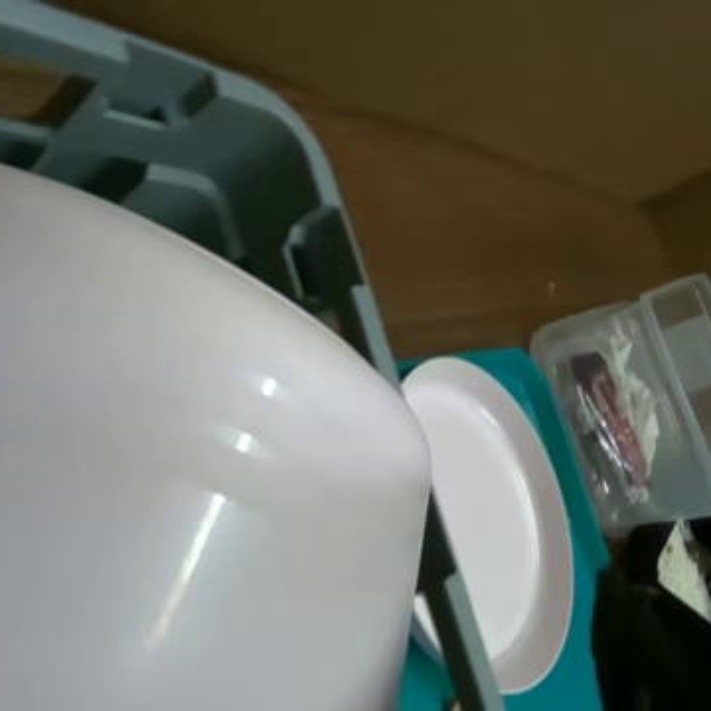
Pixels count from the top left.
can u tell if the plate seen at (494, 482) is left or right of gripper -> right
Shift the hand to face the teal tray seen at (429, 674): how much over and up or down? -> right: 0.5 cm, down: 20.6 cm
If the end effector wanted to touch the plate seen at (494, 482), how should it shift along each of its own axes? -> right: 4.8 cm, down: 18.3 cm, forward: 26.6 cm
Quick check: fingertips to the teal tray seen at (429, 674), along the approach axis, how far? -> 14.3 cm
